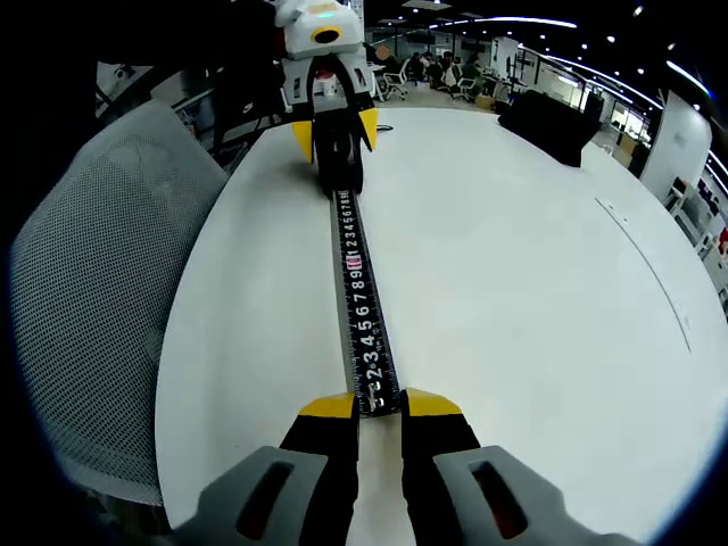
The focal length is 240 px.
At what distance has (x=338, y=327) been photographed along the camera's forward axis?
0.154 metres

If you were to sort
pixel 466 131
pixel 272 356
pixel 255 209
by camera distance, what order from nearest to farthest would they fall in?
pixel 272 356 < pixel 255 209 < pixel 466 131

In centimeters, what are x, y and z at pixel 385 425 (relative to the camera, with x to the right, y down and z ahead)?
(0.6, 7.8, 11.2)

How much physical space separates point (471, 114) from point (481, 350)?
0.628 metres

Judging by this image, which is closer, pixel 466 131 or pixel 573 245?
pixel 573 245

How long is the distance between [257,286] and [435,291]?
5.37 inches

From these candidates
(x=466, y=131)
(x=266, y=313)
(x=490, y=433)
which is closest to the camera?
(x=490, y=433)

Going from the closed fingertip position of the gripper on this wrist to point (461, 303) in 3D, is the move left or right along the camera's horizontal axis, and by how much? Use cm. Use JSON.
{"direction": "right", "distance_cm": 5.7}

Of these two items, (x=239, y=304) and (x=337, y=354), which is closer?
(x=337, y=354)

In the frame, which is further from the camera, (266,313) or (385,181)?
(385,181)

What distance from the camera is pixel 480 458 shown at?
2.03 inches

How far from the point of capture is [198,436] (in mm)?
103

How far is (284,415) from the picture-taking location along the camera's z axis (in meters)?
0.119

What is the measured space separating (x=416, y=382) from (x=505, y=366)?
0.194ft

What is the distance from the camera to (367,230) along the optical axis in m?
0.209

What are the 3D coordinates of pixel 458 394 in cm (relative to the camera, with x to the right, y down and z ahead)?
(5.0, 6.7, 12.3)

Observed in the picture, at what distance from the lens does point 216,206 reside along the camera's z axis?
0.263 metres

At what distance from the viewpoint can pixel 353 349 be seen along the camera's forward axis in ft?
0.421

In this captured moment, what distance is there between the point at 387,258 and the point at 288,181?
186 mm

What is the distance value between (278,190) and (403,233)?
17.0 cm

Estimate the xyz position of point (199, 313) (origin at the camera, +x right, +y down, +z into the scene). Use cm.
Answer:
(-14.5, 2.9, 16.3)

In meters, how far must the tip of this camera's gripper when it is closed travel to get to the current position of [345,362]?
0.027

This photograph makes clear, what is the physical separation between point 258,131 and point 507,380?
119.1cm

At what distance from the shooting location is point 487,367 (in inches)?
5.15

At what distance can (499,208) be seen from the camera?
0.742 ft

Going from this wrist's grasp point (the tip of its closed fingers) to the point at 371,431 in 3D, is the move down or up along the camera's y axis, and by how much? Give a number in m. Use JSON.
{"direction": "down", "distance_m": 0.020}

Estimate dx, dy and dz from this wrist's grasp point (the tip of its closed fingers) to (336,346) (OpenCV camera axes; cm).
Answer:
(-2.7, -2.0, 2.0)
